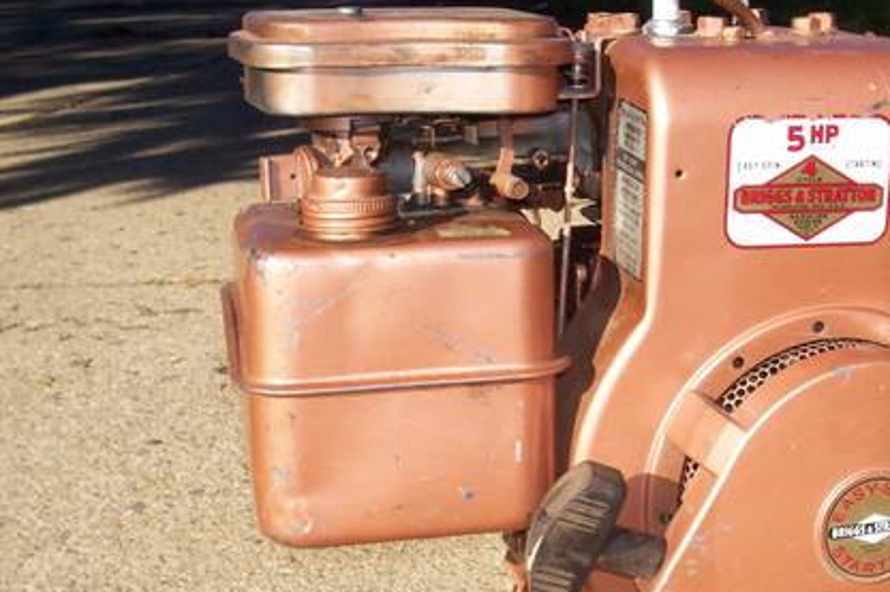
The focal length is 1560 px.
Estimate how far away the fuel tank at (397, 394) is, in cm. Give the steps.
Endpoints: (290, 204), (290, 544)
Actual size ≈ 15.5 cm
Size in the image = 544 − 204 = 340 px
Depth = focal length × actual size ÷ size in the image = 1560 × 15.5 ÷ 340 = 71.1 cm
